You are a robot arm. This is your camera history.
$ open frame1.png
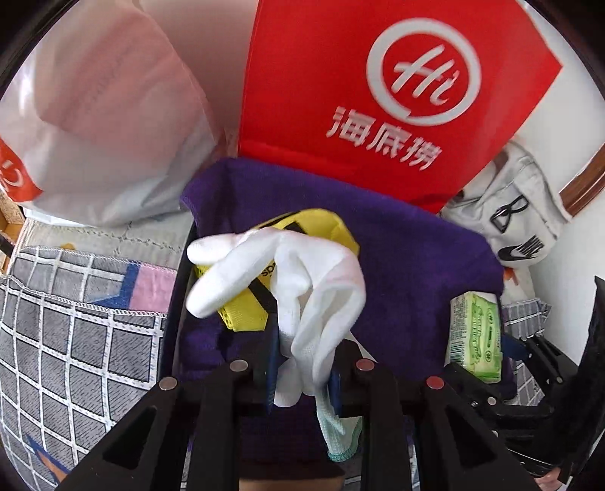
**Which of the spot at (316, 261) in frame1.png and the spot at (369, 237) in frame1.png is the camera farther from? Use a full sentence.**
As for the spot at (316, 261) in frame1.png and the spot at (369, 237) in frame1.png, the farther away is the spot at (369, 237) in frame1.png.

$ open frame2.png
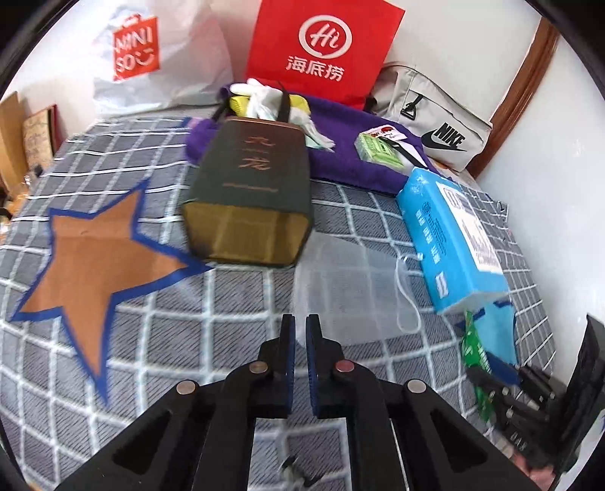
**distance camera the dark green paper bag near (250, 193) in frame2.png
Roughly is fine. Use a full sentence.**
The dark green paper bag near (250, 193) in frame2.png lies at roughly 13 centimetres from the camera.

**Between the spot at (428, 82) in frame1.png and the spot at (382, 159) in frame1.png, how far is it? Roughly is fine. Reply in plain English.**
Straight-line distance, the spot at (382, 159) in frame1.png to the spot at (428, 82) in frame1.png: 8 centimetres.

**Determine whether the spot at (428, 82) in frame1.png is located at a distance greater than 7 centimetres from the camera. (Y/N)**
Y

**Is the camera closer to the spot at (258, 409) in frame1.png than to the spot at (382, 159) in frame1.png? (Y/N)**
Y

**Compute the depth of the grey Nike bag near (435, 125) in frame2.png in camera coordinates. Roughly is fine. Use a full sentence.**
The grey Nike bag near (435, 125) in frame2.png is at a depth of 36 centimetres.

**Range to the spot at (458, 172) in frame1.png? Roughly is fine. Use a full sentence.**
Relative to the camera, the spot at (458, 172) in frame1.png sits at a depth of 17 centimetres.

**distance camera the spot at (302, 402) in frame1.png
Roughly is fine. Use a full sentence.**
The range from the camera to the spot at (302, 402) in frame1.png is 14 centimetres.

